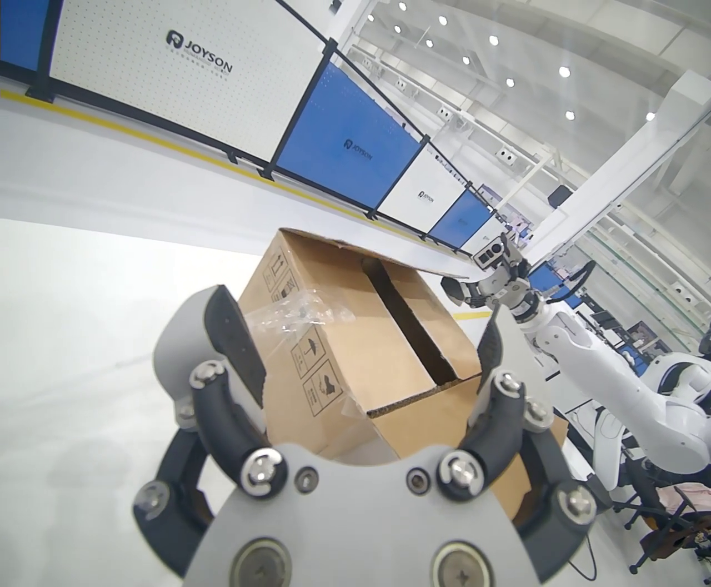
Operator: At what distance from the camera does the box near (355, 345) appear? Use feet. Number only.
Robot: 0.8
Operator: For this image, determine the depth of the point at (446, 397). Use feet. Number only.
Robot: 0.9
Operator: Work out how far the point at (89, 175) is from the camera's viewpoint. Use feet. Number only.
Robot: 4.0
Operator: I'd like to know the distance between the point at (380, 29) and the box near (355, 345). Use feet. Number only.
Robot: 31.3
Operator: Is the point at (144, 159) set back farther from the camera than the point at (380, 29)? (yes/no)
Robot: No.
